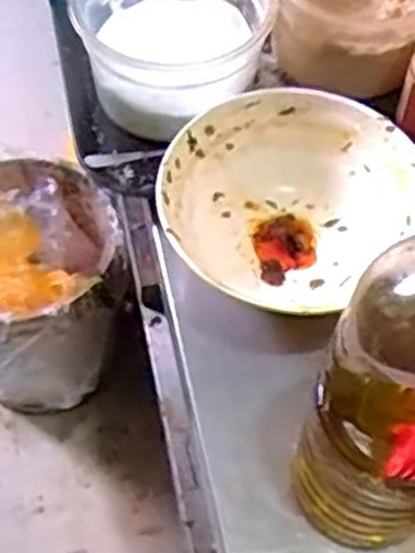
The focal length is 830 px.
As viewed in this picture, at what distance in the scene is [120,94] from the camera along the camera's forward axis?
2.478 feet

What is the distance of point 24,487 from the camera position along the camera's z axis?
144.8 cm

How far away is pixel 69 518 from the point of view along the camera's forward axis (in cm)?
142.7

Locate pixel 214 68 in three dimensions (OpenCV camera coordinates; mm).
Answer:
(6, -184, 736)

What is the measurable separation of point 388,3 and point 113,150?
30.9 centimetres

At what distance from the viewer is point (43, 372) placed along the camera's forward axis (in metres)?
1.238

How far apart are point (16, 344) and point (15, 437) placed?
1.116 feet

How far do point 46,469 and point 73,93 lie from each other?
2.667 ft

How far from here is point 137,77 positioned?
749mm

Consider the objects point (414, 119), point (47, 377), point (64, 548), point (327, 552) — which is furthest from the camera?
point (64, 548)

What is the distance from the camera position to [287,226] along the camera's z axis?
0.727 meters

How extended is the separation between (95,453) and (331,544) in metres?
0.934

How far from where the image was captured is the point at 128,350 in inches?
60.48

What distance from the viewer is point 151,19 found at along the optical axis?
2.710 ft

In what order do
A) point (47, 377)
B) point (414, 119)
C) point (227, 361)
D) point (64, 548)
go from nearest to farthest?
point (227, 361) → point (414, 119) → point (47, 377) → point (64, 548)

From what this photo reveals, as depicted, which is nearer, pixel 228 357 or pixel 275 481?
pixel 275 481

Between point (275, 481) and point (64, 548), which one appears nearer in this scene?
point (275, 481)

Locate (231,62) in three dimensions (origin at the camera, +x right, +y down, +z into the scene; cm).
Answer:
(2.1, -18.8, 73.3)

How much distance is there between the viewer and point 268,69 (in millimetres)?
853

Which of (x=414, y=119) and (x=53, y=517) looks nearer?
(x=414, y=119)

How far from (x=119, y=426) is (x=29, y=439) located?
0.534 feet

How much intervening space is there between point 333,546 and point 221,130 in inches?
13.65

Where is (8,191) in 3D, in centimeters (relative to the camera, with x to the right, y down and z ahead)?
(-31.6, -13.5, 132.2)
